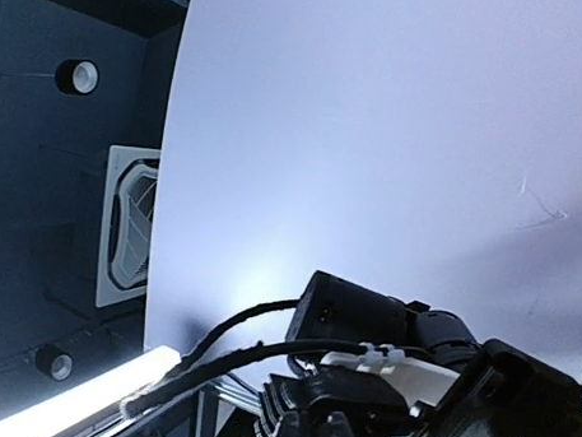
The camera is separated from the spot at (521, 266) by sixty-four centimetres.
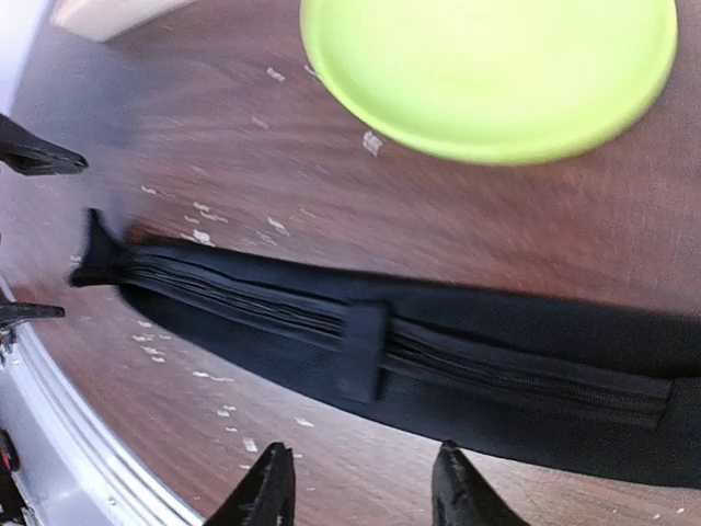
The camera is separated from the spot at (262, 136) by seventeen centimetres.
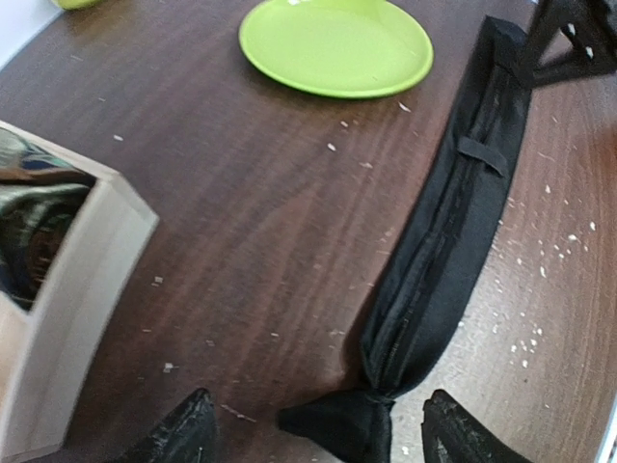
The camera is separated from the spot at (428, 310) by seventeen centimetres.
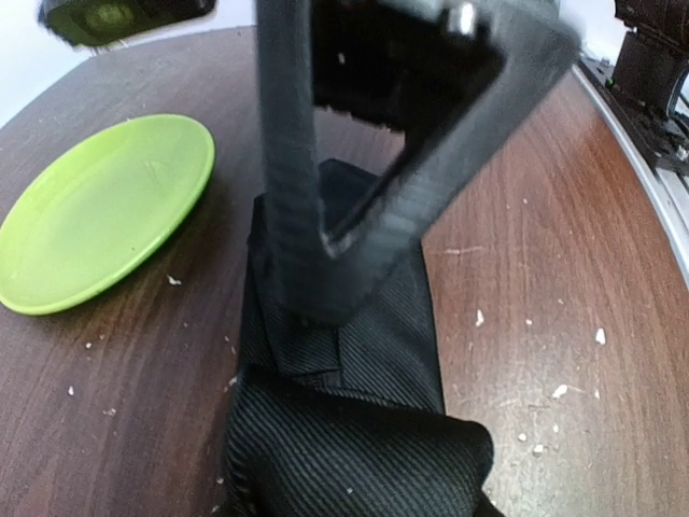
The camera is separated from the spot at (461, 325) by thirteen centimetres.
